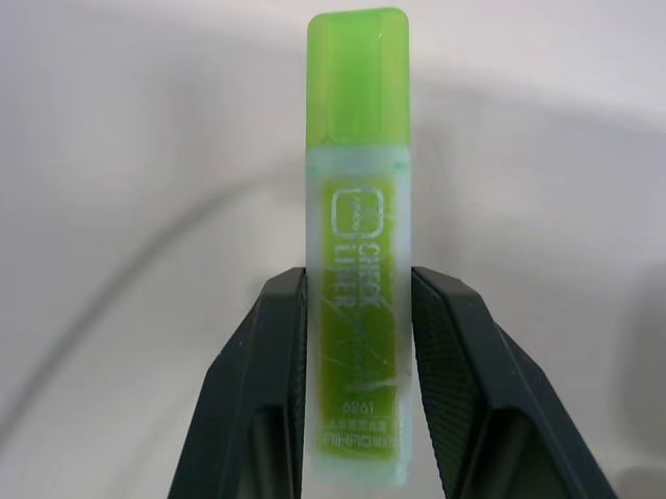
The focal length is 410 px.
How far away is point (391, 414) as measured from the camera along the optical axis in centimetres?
9.0

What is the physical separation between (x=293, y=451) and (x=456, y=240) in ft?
0.292

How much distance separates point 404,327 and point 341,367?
0.016 metres

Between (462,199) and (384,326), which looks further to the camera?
(462,199)

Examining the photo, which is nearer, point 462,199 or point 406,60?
point 406,60

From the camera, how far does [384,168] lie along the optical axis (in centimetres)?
9.1

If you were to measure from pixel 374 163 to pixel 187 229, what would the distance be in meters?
0.065

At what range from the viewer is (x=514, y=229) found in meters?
0.142

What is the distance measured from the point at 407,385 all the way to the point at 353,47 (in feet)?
0.253

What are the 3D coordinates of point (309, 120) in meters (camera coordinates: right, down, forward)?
(-0.005, -0.031, 0.096)

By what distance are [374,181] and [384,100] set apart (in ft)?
0.060

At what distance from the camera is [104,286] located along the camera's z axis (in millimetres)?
119

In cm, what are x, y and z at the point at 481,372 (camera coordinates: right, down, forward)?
(2.3, 1.9, 6.3)

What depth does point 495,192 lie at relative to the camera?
0.146 metres

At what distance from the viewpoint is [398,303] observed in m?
0.090

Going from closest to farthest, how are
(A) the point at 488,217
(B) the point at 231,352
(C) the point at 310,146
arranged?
1. (B) the point at 231,352
2. (C) the point at 310,146
3. (A) the point at 488,217

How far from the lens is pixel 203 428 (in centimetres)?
6.1

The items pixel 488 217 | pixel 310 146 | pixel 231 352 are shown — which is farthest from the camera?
pixel 488 217

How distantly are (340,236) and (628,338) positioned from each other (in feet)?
0.360

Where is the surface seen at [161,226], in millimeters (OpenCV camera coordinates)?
(-53, -8, 127)

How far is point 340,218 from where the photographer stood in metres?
0.092

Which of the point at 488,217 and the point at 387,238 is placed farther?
the point at 488,217

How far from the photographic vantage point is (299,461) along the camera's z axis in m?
0.069
